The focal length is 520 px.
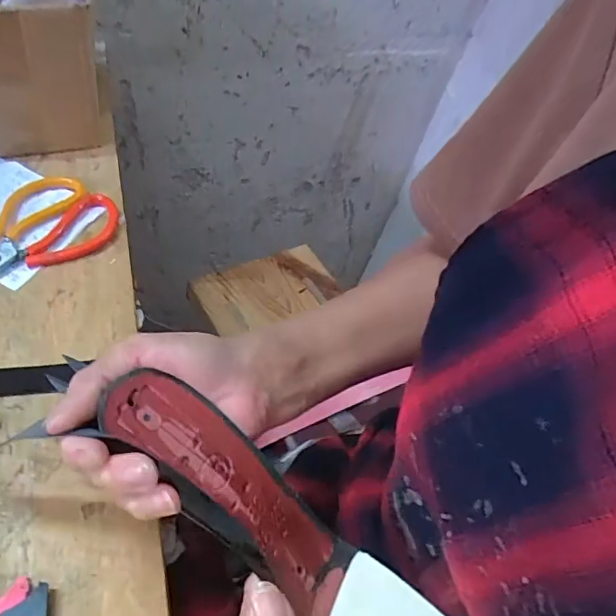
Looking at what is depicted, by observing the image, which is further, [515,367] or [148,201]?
[148,201]

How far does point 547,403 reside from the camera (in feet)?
0.687

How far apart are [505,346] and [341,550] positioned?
0.478 ft

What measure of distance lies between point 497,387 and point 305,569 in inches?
5.43

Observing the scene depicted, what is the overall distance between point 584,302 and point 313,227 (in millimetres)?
855

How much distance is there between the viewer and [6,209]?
45.9 centimetres

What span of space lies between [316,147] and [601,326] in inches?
30.55

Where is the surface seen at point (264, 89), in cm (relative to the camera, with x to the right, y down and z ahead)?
(-7.9, -32.3, 82.5)

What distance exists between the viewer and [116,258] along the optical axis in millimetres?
461

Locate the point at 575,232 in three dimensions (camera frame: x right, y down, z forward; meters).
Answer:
(0.090, -0.025, 0.215)

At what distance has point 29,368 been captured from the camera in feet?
1.219

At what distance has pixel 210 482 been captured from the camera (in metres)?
0.244

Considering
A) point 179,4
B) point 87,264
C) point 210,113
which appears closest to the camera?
point 87,264

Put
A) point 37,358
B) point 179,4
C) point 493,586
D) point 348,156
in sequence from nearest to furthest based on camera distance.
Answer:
point 493,586
point 37,358
point 179,4
point 348,156

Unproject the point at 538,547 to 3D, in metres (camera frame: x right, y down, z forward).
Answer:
(0.073, 0.081, 0.188)

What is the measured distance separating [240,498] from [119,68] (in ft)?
2.286

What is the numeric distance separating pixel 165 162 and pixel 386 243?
44.6 centimetres

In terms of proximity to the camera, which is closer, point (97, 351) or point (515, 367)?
point (515, 367)

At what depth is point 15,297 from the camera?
0.409 m

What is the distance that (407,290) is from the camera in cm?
36.4

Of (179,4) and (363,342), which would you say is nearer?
(363,342)

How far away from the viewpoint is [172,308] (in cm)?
109.0

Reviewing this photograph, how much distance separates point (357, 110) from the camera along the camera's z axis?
89.7 centimetres
